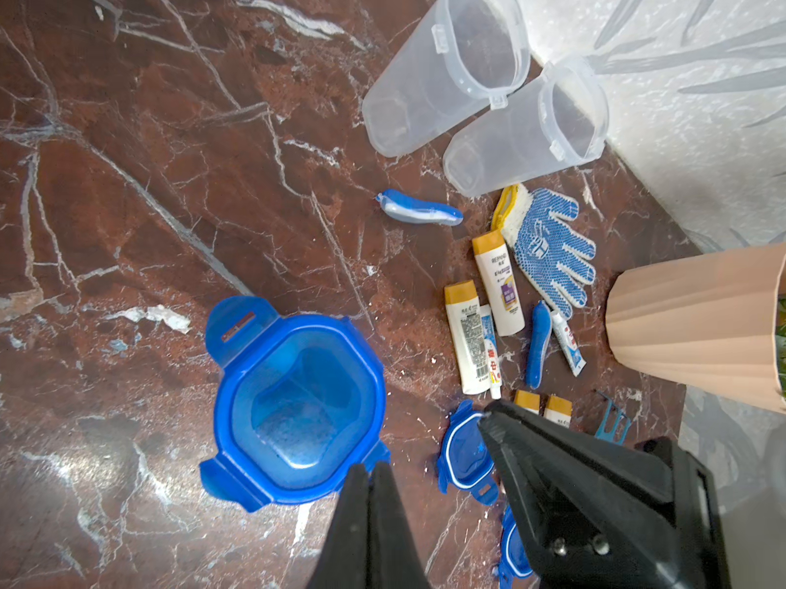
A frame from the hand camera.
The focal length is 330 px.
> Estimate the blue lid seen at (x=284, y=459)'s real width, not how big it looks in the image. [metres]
~0.084 metres
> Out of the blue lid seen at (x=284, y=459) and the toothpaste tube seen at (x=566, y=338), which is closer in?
The blue lid
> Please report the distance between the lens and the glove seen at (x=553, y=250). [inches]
~18.3 inches
